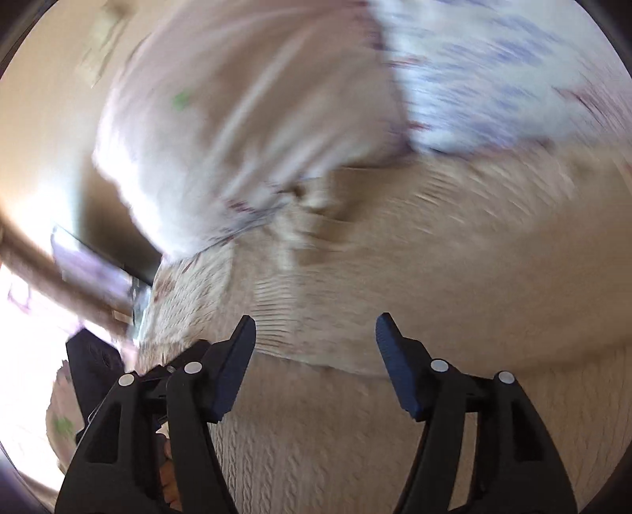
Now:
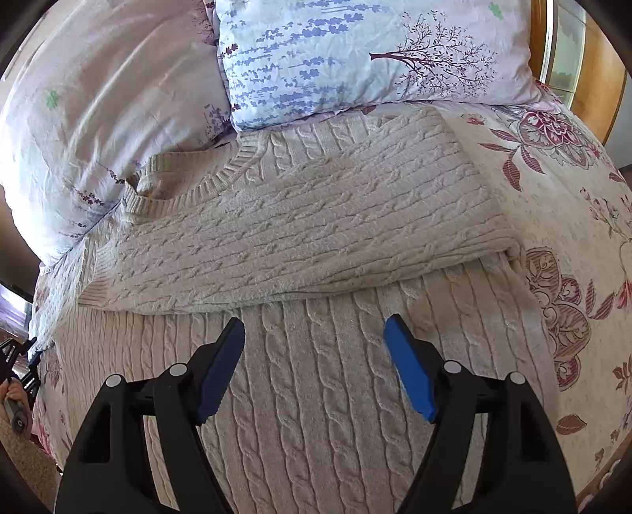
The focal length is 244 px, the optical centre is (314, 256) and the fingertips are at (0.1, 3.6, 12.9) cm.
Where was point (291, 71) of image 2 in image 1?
[489, 99]
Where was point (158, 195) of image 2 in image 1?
[337, 216]
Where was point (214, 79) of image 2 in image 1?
[385, 89]
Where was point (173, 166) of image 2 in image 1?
[352, 184]
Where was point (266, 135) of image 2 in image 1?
[459, 164]
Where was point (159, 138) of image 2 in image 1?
[331, 152]
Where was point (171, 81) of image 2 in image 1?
[339, 89]
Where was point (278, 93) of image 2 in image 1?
[473, 121]
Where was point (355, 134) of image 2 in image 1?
[551, 181]
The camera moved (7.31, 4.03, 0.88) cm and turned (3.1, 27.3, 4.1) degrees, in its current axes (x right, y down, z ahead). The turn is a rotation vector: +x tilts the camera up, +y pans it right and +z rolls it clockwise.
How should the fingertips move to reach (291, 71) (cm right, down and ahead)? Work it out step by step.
Same point in image 1: (489, 99)
Lens distortion: significant, but it mostly cancels in the depth
Corrected for the turn = (489, 99) rotated by (-3.1, -27.3, -4.1) degrees = (339, 135)
Parallax in y = 135 - 71 = 64 px
Pixels from centre = 135 - 256 = -121 px
Depth = (focal length * move down - pixels from centre * move ahead) / parallax = (244 * 4.03 - (-121) * 0.88) / 64 = (983.32 - (-106.48)) / 64 = 1089.8 / 64 = 17.0 cm
Right of the camera ≈ -2.1 cm
Down from the camera ≈ -16.5 cm
Offset = (right, down, depth) - fingertips = (-2.1, -16.5, 17.0) - (0.1, 3.6, 12.9) = (-2.2, -20.1, 4.1) cm
Between the fingers? no
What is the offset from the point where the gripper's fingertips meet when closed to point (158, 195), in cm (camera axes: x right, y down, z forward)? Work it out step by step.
Same point in image 1: (337, 216)
Lens distortion: too large to triangulate
Depth ≈ 21.2 cm
Right of the camera ≈ -16.4 cm
Down from the camera ≈ -6.4 cm
Offset = (right, down, depth) - fingertips = (-16.4, -6.4, 21.2) - (0.1, 3.6, 12.9) = (-16.5, -10.0, 8.3) cm
Between the fingers? no
